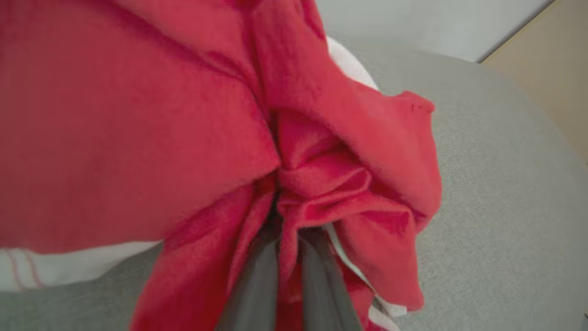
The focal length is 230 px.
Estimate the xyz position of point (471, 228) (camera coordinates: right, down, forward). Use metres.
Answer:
(0.139, 0.035, 0.169)

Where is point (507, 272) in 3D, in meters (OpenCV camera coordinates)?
(0.162, 0.068, 0.160)

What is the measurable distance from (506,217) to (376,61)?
201mm

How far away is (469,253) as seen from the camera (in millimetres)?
158

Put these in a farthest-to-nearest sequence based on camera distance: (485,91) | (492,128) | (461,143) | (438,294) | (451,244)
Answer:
(485,91)
(492,128)
(461,143)
(451,244)
(438,294)

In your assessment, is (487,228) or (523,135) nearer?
(487,228)

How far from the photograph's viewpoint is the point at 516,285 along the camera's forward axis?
15.8 cm

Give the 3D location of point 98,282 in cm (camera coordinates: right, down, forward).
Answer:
(-8.9, 4.6, 10.0)

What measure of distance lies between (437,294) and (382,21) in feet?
1.821

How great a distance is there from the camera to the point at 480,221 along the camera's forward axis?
0.176m

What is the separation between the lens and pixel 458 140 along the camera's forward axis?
0.219 metres

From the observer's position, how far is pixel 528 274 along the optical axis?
0.167 meters

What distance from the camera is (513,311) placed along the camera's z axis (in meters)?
0.147

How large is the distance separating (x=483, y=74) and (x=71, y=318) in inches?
20.58

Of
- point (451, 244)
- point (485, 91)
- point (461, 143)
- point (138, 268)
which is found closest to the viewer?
point (138, 268)

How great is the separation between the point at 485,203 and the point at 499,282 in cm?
6.5

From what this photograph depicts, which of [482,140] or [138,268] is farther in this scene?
[482,140]

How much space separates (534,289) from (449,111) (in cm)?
18.1

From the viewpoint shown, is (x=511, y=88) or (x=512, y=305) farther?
(x=511, y=88)

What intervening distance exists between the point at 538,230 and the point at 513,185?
46 millimetres

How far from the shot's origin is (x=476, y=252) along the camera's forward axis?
0.524 feet

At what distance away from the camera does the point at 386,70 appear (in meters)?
0.247

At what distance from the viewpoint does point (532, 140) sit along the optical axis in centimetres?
27.8
